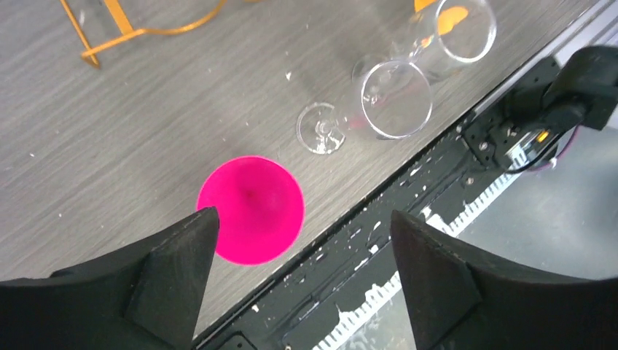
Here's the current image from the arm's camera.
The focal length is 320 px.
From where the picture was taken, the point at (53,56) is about 13.7 inches away.
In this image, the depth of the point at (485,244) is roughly 18.8 inches.
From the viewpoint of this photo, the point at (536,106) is 16.2 inches away.
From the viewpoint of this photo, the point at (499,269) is 3.0 inches away.
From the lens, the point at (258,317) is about 16.2 inches away.
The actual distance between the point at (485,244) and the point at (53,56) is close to 24.4 inches.
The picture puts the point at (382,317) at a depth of 17.5 inches.
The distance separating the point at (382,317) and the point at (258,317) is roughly 6.9 inches.
